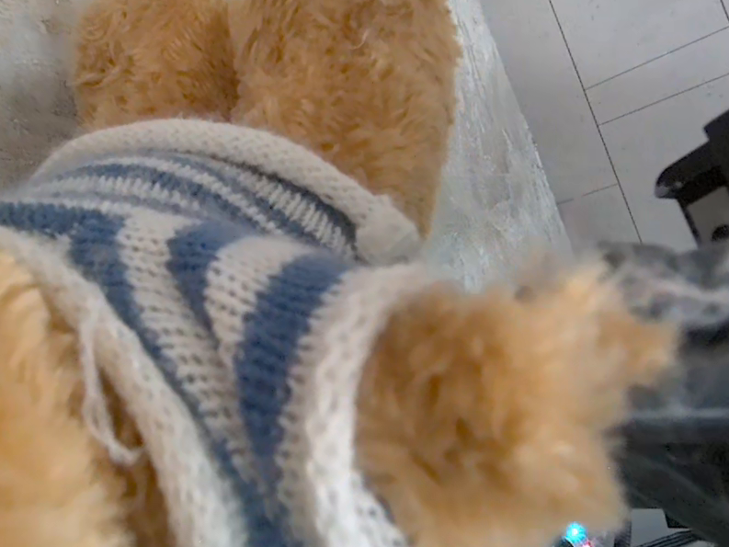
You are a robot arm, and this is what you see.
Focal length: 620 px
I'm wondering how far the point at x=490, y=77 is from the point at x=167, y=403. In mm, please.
616 millimeters
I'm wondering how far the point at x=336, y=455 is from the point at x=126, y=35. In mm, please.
164 millimeters
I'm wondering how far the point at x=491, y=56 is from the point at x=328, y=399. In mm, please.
641 millimeters
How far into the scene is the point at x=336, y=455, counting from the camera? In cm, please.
6.8 centimeters
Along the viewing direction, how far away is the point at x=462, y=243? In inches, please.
19.4 inches
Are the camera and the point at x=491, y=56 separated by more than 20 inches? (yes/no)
yes
